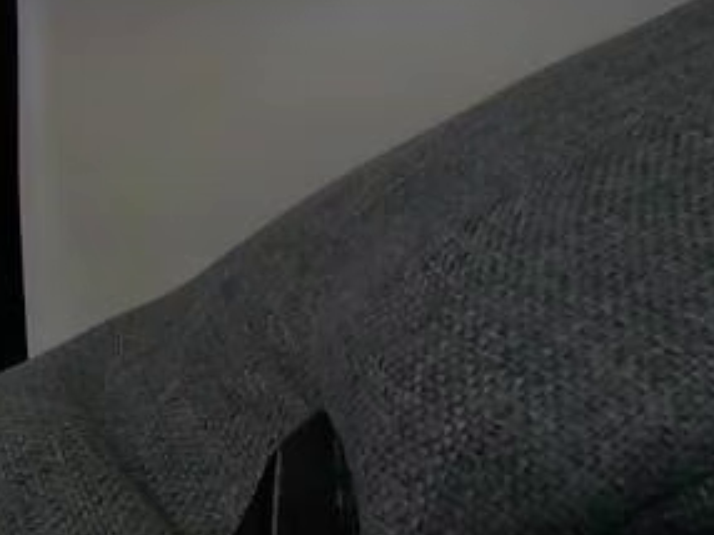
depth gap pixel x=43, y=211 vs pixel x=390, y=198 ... 42 cm
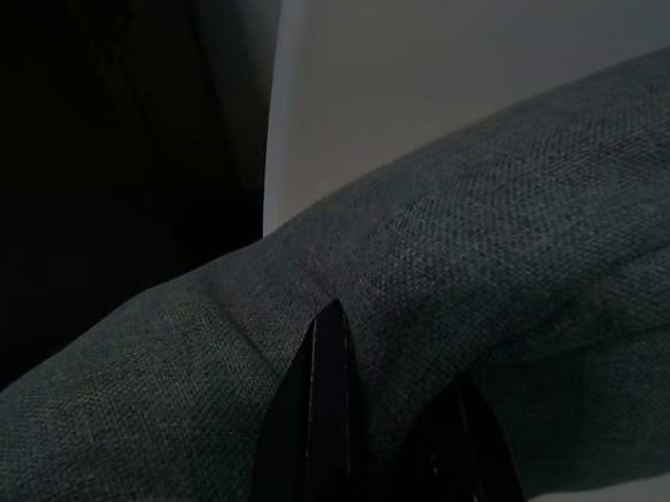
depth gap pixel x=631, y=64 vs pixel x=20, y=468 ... 2 cm
